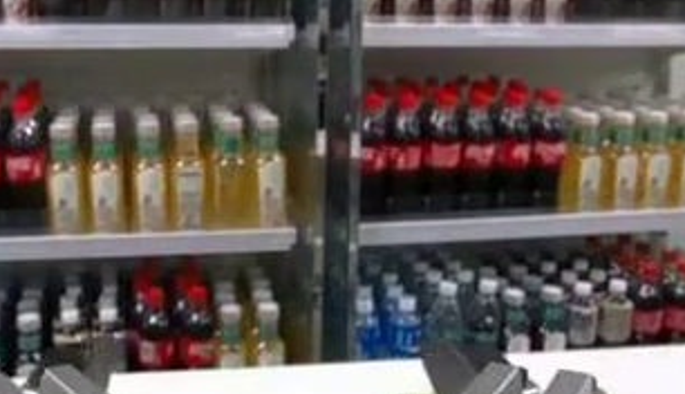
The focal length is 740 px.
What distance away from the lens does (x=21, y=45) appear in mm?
1146

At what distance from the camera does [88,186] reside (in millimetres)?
1235

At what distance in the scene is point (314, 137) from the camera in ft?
4.032

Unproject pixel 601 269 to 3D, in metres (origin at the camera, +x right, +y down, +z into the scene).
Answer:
(0.528, 0.149, 1.647)

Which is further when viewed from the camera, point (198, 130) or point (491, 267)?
point (491, 267)

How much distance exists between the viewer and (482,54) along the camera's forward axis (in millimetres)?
1699

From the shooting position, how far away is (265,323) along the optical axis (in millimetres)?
1347

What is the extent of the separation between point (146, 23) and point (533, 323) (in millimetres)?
927

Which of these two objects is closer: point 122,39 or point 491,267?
point 122,39

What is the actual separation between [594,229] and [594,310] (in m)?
0.156

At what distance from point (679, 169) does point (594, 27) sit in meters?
0.335

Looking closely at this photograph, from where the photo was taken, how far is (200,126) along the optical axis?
1.332 m

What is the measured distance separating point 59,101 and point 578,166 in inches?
40.48

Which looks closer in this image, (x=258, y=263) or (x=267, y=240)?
(x=267, y=240)

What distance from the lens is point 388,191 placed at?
4.599ft

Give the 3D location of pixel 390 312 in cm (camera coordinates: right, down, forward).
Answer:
(8.4, 21.6, 143.4)

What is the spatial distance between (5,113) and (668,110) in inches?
49.30

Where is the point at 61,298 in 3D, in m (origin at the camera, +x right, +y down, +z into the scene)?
(-0.520, 0.189, 1.313)

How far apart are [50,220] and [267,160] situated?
396 mm

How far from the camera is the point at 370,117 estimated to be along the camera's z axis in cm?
135.8

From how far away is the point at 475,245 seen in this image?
1709mm
